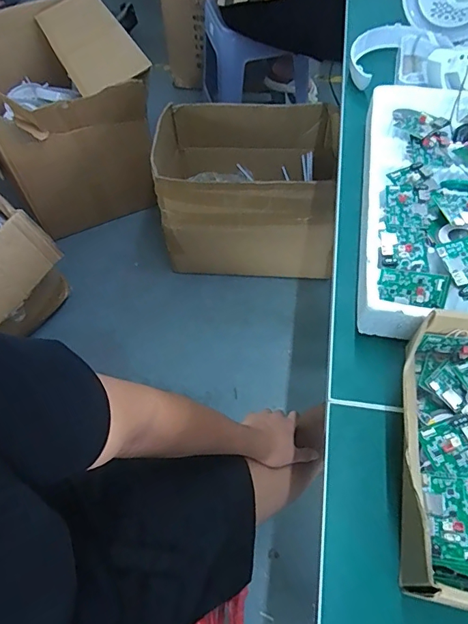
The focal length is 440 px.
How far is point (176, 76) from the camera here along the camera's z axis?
1.912 m

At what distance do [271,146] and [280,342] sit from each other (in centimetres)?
61.1

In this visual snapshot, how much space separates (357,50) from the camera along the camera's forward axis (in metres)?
0.680

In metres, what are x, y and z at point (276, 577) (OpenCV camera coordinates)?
(0.090, 0.561, 0.938)

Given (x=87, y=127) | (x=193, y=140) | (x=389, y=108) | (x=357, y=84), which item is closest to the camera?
(x=389, y=108)

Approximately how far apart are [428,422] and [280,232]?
2.879 ft

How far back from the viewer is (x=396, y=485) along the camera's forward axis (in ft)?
1.180

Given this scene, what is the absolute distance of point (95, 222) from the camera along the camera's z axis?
1.535 metres

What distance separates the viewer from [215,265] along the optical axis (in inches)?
51.59

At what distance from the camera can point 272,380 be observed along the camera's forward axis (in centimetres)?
115.6

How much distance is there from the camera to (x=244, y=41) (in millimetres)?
1358

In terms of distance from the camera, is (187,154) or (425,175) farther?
(187,154)

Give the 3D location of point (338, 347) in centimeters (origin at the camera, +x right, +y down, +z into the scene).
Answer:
(10.1, 3.4, 42.5)

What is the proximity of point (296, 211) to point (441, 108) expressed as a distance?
59.1 cm

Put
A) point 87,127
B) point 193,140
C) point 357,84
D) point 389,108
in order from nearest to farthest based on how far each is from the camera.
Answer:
point 389,108 → point 357,84 → point 87,127 → point 193,140

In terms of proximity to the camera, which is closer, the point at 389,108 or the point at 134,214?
the point at 389,108

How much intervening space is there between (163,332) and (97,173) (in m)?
0.544

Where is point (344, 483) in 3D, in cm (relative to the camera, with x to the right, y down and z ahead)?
(9.1, 14.1, 36.4)

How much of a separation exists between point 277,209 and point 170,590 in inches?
34.08

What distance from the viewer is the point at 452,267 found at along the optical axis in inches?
15.98

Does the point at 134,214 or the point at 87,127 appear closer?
the point at 87,127

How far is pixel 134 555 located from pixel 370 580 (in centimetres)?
27.8

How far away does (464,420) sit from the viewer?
1.145 ft
